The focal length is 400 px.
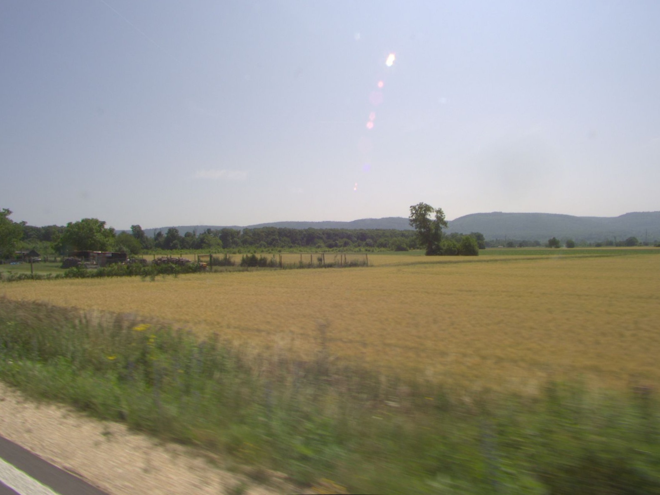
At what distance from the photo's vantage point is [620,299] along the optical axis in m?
15.6

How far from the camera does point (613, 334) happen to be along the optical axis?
934cm

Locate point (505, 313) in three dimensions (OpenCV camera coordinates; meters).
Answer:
(5.50, 2.00, 12.60)

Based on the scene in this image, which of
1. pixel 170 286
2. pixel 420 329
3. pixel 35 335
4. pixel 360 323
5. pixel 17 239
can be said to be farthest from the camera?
pixel 17 239

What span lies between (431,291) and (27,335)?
15.7 meters

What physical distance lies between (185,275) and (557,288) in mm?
25339

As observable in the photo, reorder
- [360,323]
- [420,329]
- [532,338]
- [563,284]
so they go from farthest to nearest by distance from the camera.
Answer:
[563,284]
[360,323]
[420,329]
[532,338]

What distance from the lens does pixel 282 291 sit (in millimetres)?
20560

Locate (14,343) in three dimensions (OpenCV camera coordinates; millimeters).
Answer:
(-5585, 1636, 7201)

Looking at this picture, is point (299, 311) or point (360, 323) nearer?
point (360, 323)

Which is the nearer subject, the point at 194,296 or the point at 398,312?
the point at 398,312

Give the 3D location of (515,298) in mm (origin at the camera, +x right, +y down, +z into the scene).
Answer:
(7361, 1955, 15934)

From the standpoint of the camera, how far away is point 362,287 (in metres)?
21.4

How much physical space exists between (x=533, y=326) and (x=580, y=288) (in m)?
11.2

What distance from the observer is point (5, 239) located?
173ft

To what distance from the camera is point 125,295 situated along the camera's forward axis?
1889 cm

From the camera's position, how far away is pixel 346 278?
27.9 metres

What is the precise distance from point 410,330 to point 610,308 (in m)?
7.93

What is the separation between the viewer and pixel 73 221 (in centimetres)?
7230

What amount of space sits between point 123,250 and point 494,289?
62.0 metres

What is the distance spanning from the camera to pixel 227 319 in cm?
1178

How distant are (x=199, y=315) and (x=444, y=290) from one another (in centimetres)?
1184

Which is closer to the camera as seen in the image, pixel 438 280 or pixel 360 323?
pixel 360 323
